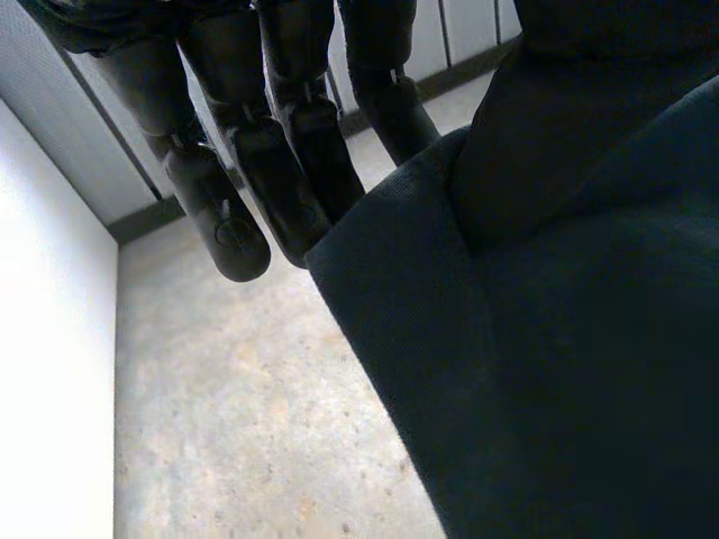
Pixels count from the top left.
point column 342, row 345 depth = 75.9 cm
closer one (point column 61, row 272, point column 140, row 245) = point column 61, row 272
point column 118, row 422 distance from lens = 77.0 cm
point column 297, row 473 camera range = 61.0 cm
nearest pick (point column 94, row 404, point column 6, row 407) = point column 6, row 407
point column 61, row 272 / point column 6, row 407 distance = 39.0 cm
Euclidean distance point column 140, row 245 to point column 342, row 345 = 78.0 cm
